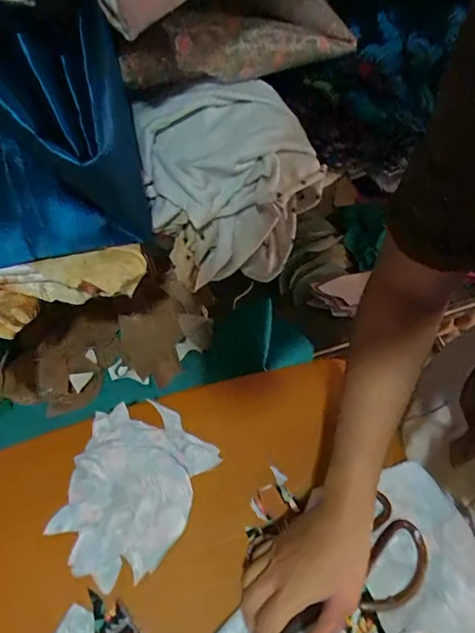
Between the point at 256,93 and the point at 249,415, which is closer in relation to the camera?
the point at 256,93

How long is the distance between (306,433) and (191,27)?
427 millimetres

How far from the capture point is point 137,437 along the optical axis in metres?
0.51

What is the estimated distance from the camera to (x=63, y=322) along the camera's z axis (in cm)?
68.5

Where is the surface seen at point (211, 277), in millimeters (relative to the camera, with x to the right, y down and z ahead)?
(-29, -44, 505)

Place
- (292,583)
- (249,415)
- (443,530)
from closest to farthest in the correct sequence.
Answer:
(292,583) < (443,530) < (249,415)

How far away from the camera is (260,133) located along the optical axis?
437mm

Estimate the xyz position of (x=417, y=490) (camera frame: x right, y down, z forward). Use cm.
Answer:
(19.1, 18.5, 47.8)

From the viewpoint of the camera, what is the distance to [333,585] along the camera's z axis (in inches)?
13.66

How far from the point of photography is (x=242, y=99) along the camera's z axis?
1.496ft

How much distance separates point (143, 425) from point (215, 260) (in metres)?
0.21

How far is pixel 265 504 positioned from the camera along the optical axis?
18.55 inches

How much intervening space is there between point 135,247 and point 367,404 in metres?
0.27

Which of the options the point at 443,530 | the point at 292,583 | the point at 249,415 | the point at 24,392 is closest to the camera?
the point at 292,583

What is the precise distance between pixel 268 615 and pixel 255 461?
0.17m

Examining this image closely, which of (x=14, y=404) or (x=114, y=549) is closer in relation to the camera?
(x=114, y=549)

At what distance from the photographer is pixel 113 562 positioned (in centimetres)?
44.8

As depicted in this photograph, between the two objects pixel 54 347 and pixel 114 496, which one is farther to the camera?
pixel 54 347

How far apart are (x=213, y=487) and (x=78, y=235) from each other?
0.30m

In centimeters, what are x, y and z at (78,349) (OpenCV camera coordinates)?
(-24.1, 5.0, 68.3)

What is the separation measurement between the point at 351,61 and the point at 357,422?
385 mm

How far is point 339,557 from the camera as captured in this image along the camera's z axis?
0.35 meters

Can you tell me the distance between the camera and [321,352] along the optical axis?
0.68 metres
